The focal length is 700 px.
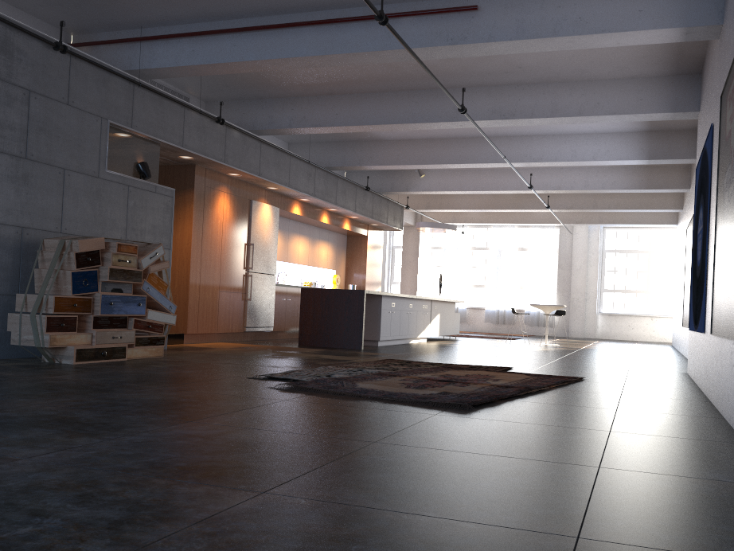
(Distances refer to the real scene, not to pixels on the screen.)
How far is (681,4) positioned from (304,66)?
4.12 m

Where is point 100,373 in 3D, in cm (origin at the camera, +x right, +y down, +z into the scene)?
(-232, 86, 629)

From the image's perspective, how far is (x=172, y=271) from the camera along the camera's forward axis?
430 inches

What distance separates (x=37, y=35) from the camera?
24.3 ft

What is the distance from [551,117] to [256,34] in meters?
4.19

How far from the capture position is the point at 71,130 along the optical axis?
314 inches

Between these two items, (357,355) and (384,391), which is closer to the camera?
(384,391)

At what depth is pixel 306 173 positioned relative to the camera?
13198 mm

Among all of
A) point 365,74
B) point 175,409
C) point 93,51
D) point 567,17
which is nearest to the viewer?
point 175,409

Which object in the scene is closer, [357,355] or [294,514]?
[294,514]

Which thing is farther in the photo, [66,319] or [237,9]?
[237,9]

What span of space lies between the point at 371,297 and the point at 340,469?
9.59 meters

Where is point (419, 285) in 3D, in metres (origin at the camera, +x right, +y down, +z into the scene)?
(1.71, 0.32, 22.70)

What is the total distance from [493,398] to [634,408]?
1093 mm

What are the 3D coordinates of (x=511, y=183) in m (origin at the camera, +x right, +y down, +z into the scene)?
(3.27, -2.08, 15.85)

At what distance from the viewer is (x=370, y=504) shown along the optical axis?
2416 mm

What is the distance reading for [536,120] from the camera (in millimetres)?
10055

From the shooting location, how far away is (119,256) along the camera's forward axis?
7.60 m

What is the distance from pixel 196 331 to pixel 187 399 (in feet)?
20.6

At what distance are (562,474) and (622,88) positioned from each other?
25.8 ft

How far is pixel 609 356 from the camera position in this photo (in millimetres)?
12542

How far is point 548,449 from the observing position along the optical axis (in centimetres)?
352

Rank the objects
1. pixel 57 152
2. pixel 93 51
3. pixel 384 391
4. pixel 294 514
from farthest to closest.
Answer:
pixel 93 51 → pixel 57 152 → pixel 384 391 → pixel 294 514
